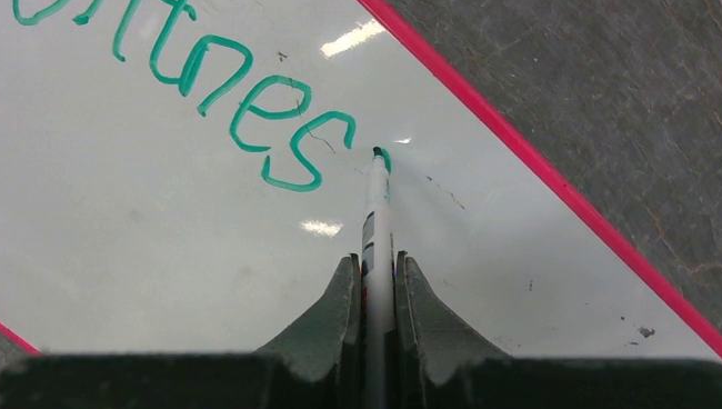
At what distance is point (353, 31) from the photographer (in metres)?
0.170

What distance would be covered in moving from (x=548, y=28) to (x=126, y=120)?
0.357 metres

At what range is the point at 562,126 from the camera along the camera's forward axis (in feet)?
1.360

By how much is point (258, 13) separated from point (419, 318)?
133mm

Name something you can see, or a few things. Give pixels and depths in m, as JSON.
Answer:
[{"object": "white marker", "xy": [375, 211], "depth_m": 0.152}]

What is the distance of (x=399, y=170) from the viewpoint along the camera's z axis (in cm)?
18.7

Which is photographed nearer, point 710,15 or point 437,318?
point 437,318

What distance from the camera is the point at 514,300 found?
0.198m

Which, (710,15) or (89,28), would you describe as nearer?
(89,28)

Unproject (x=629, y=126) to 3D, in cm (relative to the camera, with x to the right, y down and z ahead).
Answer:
(24.7, -7.2, 42.7)

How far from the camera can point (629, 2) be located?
0.435m

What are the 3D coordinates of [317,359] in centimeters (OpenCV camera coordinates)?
(-0.6, 2.2, 6.9)

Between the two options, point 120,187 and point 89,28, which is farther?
point 120,187

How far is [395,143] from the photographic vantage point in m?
0.183

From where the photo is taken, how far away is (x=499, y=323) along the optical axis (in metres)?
0.205

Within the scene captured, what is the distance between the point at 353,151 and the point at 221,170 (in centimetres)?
6.1

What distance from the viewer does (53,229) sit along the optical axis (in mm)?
253
